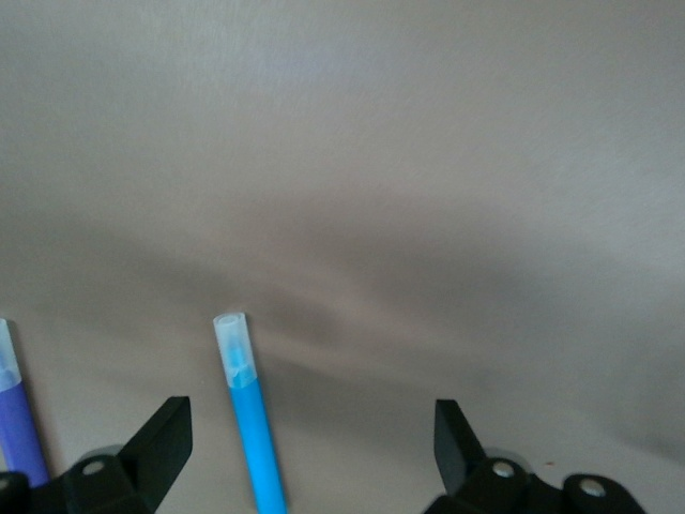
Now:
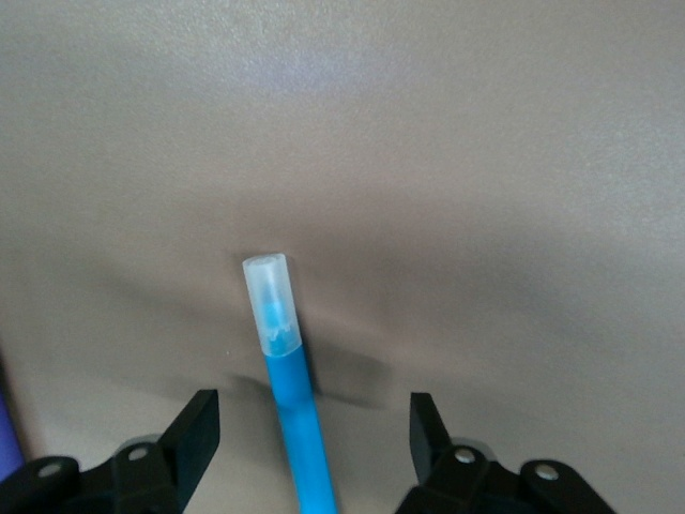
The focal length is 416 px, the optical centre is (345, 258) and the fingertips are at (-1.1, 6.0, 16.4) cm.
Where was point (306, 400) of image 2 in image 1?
[260, 418]
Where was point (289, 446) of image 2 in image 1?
[249, 456]
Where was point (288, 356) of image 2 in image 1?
[246, 386]
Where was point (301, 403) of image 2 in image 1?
[256, 420]
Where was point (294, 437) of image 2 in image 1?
[252, 449]
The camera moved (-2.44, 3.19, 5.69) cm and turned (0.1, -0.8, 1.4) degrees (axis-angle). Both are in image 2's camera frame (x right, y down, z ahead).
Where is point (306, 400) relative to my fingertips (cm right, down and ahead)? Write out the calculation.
In image 1: (260, 418)
Lens distortion: small
Without the rotation = (260, 418) rotated by (-0.1, 0.8, -1.4) degrees = (270, 420)
Shift in x = 270 - 306 = -36 px
Pixels from centre = 270 - 345 = -75 px
Depth = (focal length * move right - pixels from centre * move ahead) / shift = (416 * (-2.44) - (-75) * 5.69) / (-36) = (-1015.04 - (-426.75)) / (-36) = -588.29 / (-36) = 16.3 cm
Right of the camera = (x - centre x) * depth / focal length = (306 - 345) * 16.3 / 416 = -1.5 cm
Down from the camera = (y - centre y) * depth / focal length = (400 - 258) * 16.3 / 416 = 5.6 cm
Offset = (right, down, depth) - fingertips = (-1.5, 5.6, 16.3) - (-1.1, 6.0, 16.4) = (-0.4, -0.4, -0.1) cm
Would the fingertips close on that exact spot? yes
